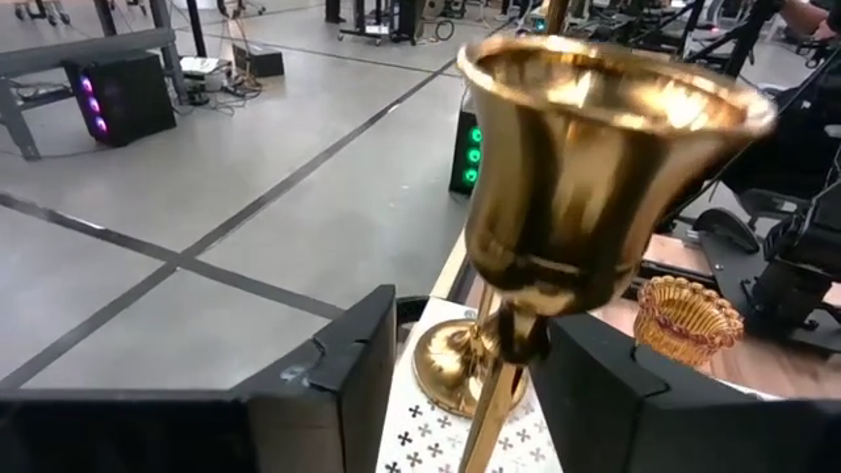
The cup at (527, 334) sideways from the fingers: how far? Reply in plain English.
Estimate: 1.2 cm to the right.
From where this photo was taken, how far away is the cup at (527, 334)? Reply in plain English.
It's 9.0 cm away.
